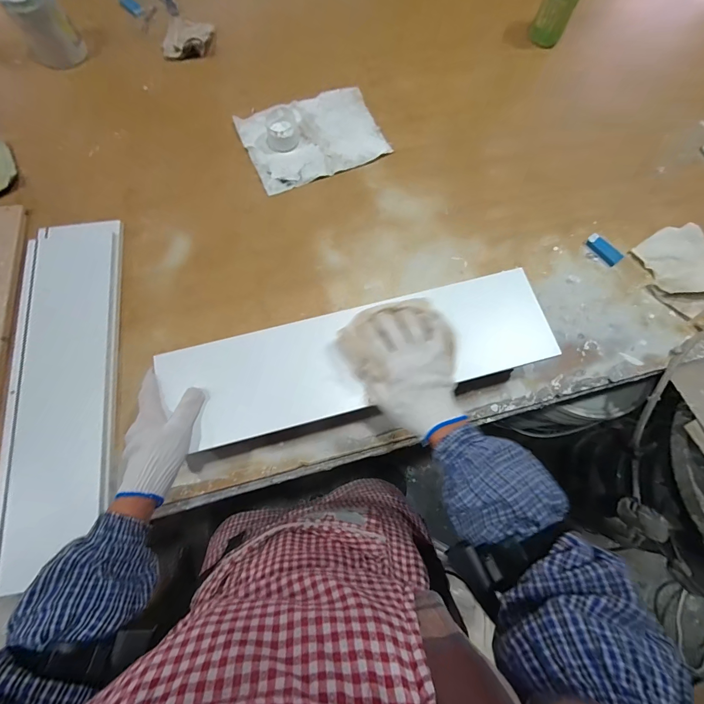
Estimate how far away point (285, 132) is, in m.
0.67
